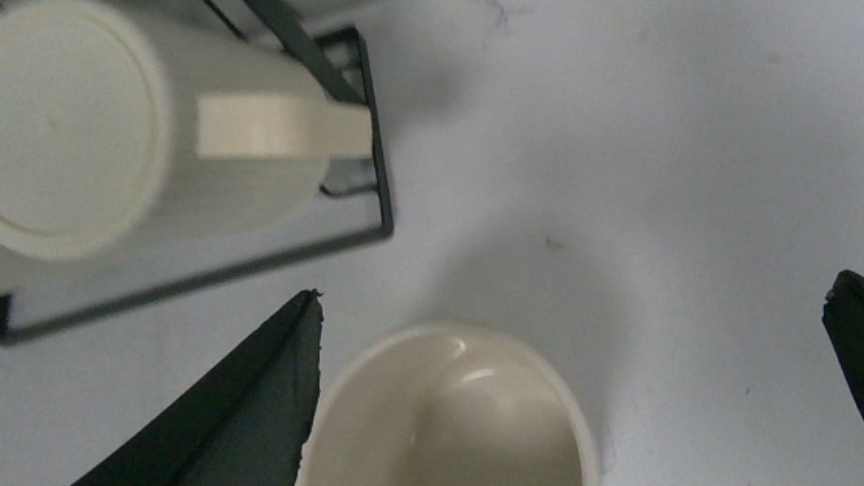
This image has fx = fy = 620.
* **the cup at (152, 131) left or right of hand:** Left.
* **forward reach from the fingertips to the cup at (152, 131):** 7cm.
